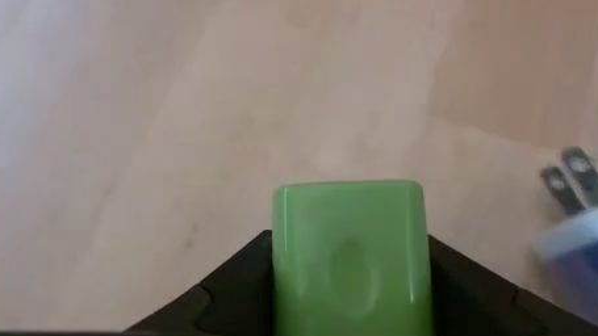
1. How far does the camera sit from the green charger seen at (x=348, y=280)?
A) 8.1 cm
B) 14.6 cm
A
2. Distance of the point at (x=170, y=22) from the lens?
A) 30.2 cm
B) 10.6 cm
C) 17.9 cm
C
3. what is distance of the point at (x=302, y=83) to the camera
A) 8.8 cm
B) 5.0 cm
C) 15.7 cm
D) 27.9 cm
C
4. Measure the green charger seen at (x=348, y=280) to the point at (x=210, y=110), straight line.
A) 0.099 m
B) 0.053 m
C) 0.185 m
A
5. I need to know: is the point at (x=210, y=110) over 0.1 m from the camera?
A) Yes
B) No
A
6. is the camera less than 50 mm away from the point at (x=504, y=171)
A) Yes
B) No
B
